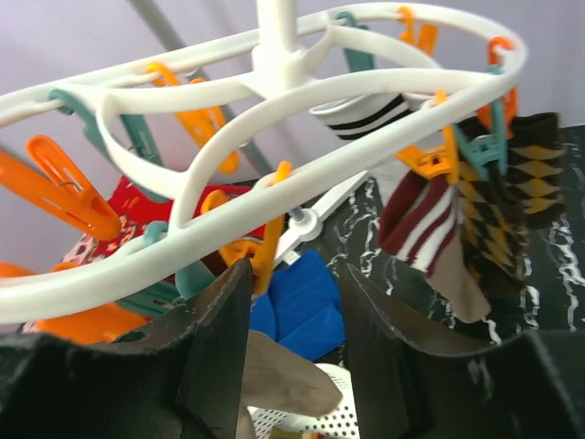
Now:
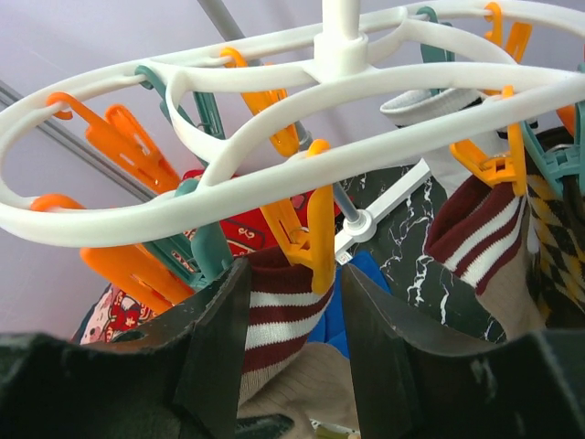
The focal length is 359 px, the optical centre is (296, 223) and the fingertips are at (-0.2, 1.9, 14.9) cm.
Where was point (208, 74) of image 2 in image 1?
[139, 96]
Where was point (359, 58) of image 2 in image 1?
[300, 70]
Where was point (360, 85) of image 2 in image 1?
[305, 97]
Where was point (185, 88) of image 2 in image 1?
[114, 112]
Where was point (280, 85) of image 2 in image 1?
[217, 102]
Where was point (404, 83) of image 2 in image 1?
[344, 91]
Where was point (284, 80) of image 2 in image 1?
[222, 97]
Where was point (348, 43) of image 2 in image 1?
[289, 56]
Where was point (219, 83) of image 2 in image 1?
[151, 105]
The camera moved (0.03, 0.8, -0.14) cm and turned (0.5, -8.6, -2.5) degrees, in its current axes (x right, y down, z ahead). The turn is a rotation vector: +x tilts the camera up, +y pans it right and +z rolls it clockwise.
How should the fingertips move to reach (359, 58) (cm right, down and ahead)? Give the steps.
Same point in image 1: (300, 70)
Lens distortion: small, but the shift is too small to rely on once the turn is undone
Depth ≈ 15.4 cm
Right of the camera = (x - centre x) × depth / focal length = (359 - 296) × 15.4 / 359 = 2.7 cm
Down from the camera = (y - centre y) × depth / focal length = (58 - 223) × 15.4 / 359 = -7.1 cm
From the fingertips = (right, down, depth) - fingertips = (2.7, -7.1, 15.4) - (-0.2, 1.9, 14.9) = (2.9, -9.0, 0.5) cm
If I closed now, would that point be between the fingertips? no
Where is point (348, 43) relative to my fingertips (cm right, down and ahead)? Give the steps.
Same point in image 1: (289, 56)
Lens distortion: small, but the shift is too small to rely on once the turn is undone
Depth ≈ 15.1 cm
Right of the camera = (x - centre x) × depth / focal length = (348 - 296) × 15.1 / 359 = 2.2 cm
Down from the camera = (y - centre y) × depth / focal length = (43 - 223) × 15.1 / 359 = -7.6 cm
From the fingertips = (right, down, depth) - fingertips = (2.2, -7.6, 15.1) - (-0.2, 1.9, 14.9) = (2.4, -9.5, 0.2) cm
If I closed now, would that point be between the fingertips? no
